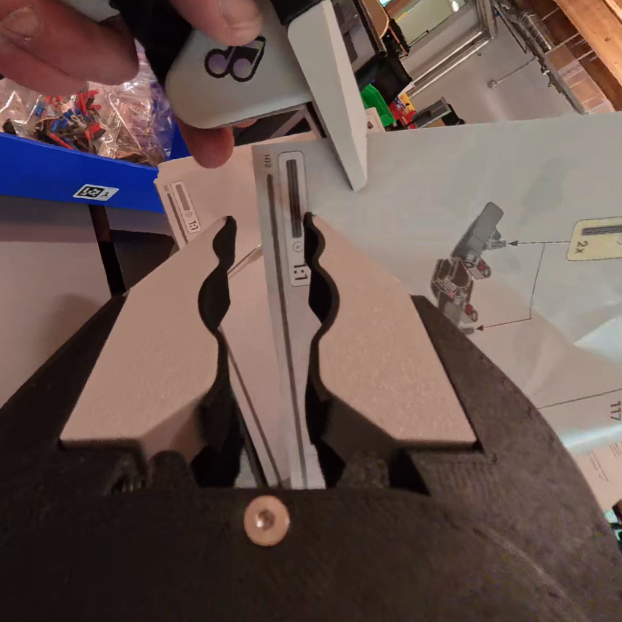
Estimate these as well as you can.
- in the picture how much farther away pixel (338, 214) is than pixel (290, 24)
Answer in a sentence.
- Pixel (338, 214) is 4.9 cm farther back.
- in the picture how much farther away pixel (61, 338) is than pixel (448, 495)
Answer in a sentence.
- Pixel (61, 338) is 28.3 cm farther back.
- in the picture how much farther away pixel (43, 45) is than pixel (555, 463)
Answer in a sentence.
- Pixel (43, 45) is 3.4 cm farther back.
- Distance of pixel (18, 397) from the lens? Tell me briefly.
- Somewhere near 6.7 cm.
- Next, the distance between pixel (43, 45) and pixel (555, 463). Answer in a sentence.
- That's roughly 16.7 cm.
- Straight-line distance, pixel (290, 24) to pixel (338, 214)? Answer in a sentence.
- My estimate is 6.8 cm.
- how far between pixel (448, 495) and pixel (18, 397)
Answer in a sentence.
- I'd say 7.3 cm.
